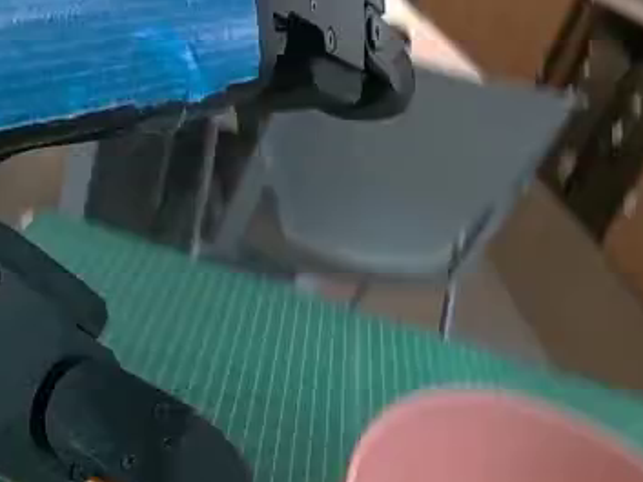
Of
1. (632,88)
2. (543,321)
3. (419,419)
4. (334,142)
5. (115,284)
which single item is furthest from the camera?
(632,88)

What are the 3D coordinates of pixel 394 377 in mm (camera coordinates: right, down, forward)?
(49, 93, 493)

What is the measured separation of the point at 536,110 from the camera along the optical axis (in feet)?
2.876

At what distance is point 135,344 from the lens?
1.416ft

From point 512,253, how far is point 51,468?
224.4cm

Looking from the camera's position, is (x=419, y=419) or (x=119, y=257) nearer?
(x=419, y=419)

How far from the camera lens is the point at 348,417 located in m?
0.442

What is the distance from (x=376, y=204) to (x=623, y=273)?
1.753m

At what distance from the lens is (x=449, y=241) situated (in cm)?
101.8

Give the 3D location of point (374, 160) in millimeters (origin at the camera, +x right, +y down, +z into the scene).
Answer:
(64, -99, 889)

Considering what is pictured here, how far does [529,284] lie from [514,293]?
10.5 cm

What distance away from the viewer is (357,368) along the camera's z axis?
1.605ft

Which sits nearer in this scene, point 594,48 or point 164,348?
point 164,348

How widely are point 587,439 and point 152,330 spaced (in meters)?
0.256

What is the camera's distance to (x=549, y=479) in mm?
361

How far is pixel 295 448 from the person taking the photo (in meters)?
0.406

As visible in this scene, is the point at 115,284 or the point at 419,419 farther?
the point at 115,284

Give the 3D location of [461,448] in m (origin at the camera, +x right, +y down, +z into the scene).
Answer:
(0.067, 0.100, 0.352)

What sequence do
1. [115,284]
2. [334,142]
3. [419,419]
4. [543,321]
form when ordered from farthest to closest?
[543,321]
[334,142]
[115,284]
[419,419]

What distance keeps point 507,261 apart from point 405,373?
69.35 inches

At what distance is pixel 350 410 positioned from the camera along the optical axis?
1.475ft

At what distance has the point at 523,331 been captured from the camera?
1840 mm

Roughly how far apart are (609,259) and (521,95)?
1.850 meters
